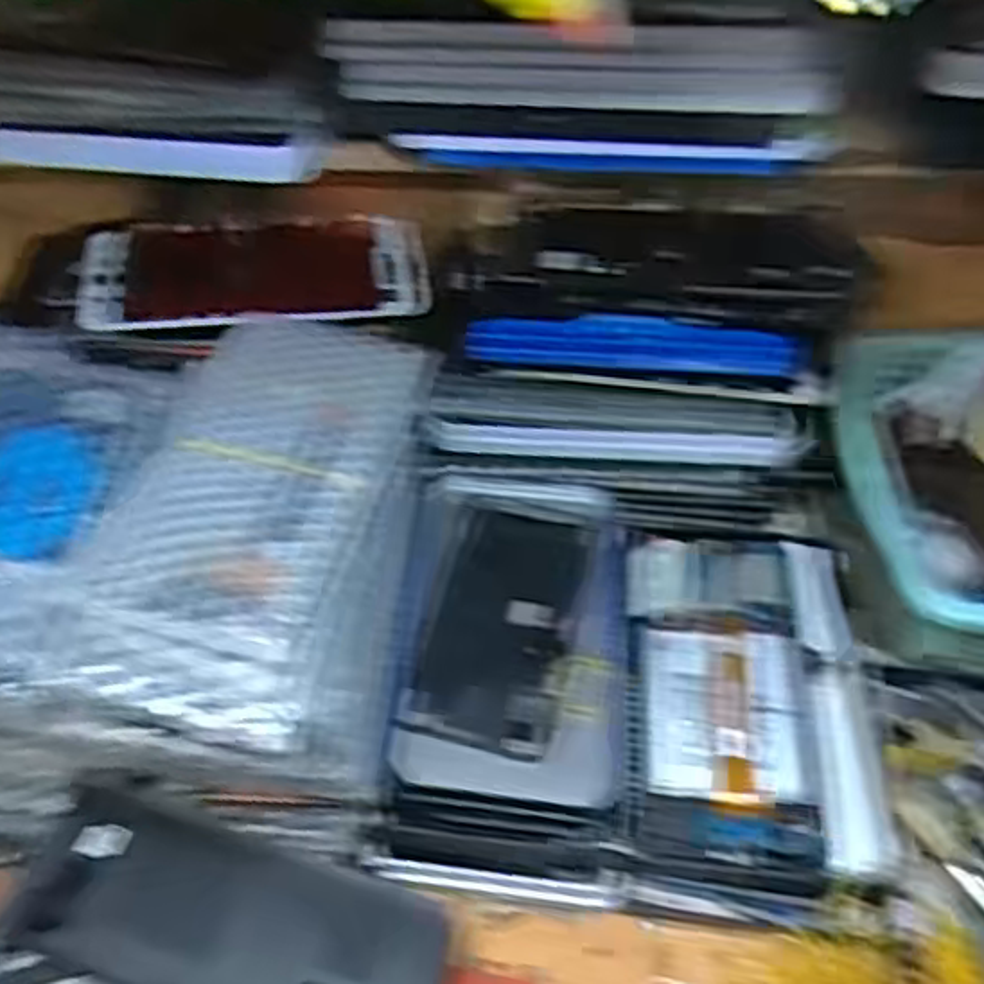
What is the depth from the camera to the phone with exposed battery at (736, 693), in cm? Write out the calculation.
Edges: (720, 540), (729, 882)
Actual size across the view ≈ 14.4 cm
Apparent size = √((729 − 720)² + (882 − 540)²) = 342 px
Focal length ≈ 1090 px
Distance = focal length × actual size ÷ apparent size = 1090 × 14.4 ÷ 342 = 45.9 cm
